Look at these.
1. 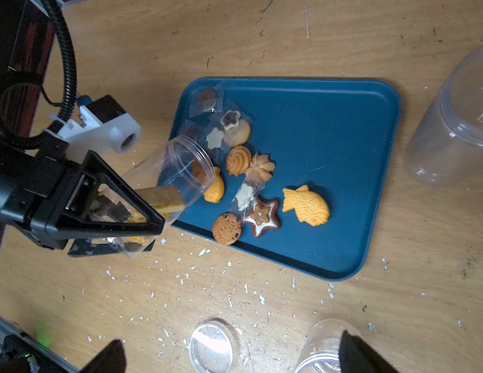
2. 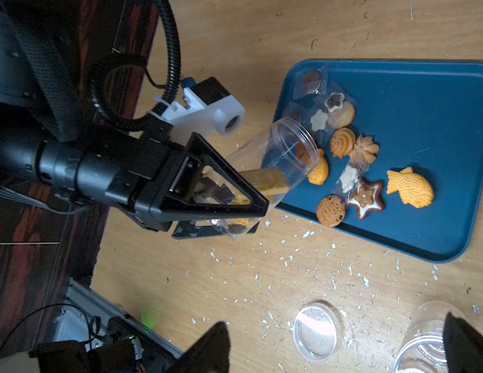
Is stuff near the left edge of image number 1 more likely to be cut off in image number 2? no
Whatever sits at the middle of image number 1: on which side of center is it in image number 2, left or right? right
